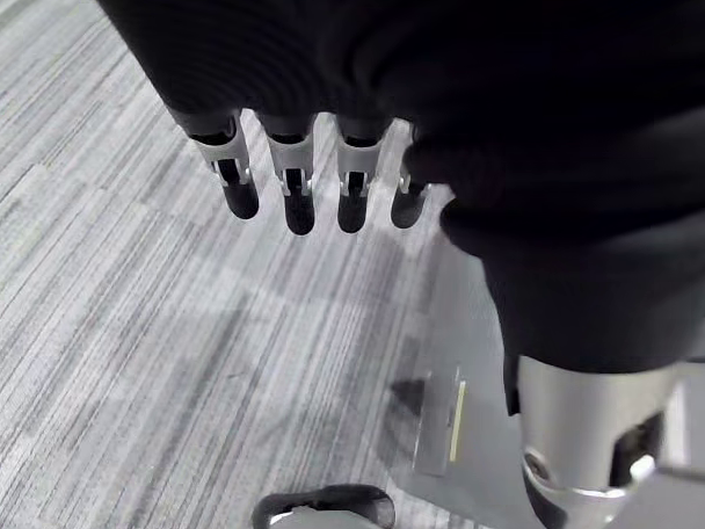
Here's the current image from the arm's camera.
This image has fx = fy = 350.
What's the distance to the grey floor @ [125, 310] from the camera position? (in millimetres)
526 millimetres.
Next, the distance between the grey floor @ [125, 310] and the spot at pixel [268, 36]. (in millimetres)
581 millimetres.
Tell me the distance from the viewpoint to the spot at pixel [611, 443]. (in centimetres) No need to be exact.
7 centimetres.
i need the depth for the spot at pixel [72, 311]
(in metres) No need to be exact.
0.52 metres.
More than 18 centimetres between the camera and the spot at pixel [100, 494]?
Yes.
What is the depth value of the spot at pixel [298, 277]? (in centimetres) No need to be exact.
58 centimetres.
